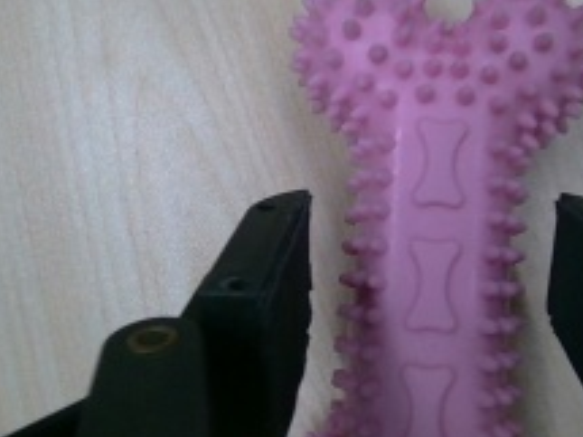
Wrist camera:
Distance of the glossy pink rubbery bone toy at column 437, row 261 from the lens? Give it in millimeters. 96
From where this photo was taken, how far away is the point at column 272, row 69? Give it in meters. 0.133
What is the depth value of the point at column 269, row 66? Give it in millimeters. 133
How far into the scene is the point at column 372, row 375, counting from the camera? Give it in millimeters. 97
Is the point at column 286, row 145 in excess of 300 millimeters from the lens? nope
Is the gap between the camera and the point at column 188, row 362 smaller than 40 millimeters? nope
